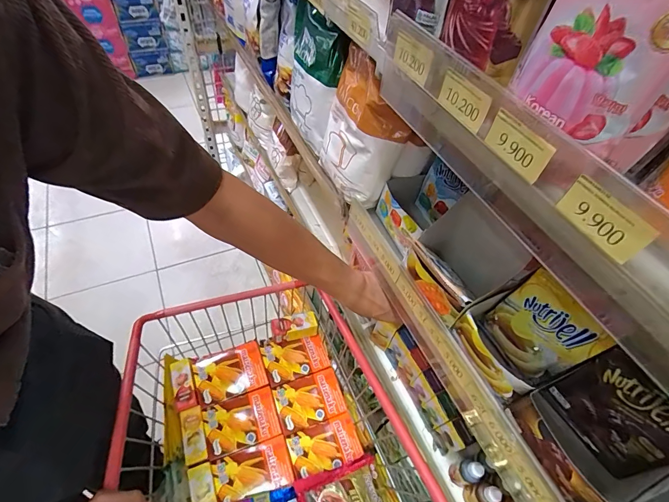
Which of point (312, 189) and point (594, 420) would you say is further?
point (312, 189)

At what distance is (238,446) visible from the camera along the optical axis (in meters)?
0.619

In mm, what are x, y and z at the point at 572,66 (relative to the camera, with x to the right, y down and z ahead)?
(138, -107, 206)

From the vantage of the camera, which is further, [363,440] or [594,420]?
[363,440]

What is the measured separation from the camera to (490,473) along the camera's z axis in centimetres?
50.6

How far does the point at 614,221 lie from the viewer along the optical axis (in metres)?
0.204

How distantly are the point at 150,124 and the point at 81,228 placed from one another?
1.623 metres

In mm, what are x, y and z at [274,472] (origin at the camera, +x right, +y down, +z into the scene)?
(-102, 376, 605)

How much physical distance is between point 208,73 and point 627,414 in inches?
57.04

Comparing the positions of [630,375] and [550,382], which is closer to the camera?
[630,375]

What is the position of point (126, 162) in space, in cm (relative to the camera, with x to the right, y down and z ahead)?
(-15.8, -6.7, 26.9)

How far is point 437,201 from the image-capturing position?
1.747 feet

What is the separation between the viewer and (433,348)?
1.460 feet

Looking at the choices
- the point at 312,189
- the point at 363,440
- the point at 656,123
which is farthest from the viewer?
the point at 312,189

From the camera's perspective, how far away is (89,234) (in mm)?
1567

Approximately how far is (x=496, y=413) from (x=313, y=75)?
505mm

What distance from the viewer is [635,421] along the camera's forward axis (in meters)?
0.347

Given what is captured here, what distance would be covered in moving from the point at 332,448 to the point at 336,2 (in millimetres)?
690

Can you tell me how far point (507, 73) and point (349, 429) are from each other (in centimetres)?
62.4

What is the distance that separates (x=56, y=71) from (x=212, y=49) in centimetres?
121.7

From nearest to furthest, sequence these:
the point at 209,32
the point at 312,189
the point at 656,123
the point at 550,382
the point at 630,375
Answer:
the point at 656,123, the point at 630,375, the point at 550,382, the point at 312,189, the point at 209,32

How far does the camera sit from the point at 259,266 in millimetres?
1614

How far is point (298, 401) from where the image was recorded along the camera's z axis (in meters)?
0.675
